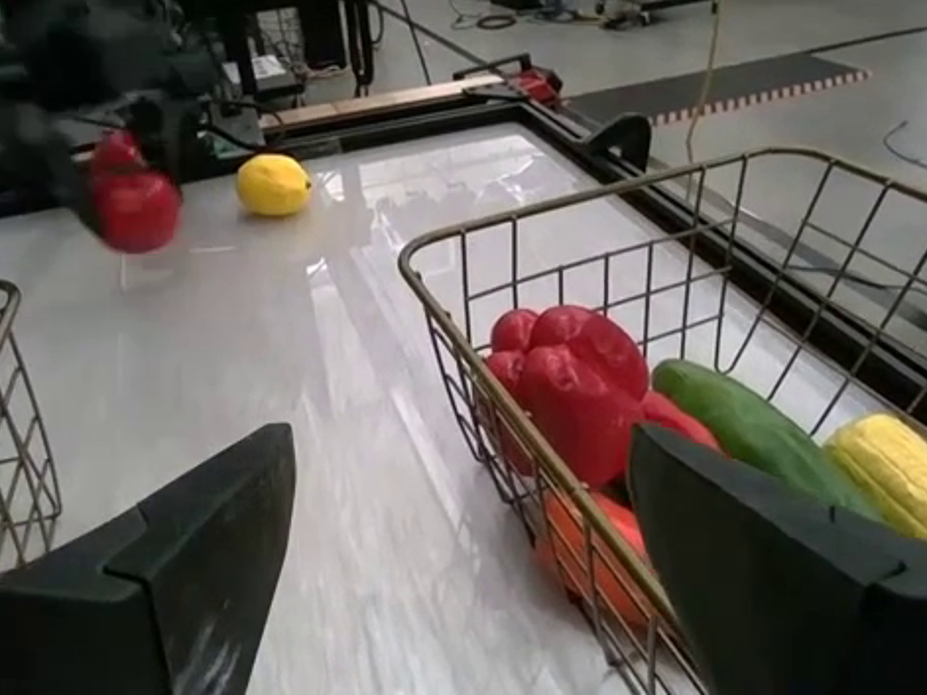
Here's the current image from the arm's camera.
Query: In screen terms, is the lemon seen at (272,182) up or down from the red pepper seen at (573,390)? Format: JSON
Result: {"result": "up"}
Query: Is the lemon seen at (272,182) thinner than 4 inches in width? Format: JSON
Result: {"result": true}
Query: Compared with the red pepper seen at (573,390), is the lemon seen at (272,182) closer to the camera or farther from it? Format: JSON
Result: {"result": "farther"}
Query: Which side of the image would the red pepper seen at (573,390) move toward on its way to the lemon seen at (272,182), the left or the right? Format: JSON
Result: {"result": "left"}
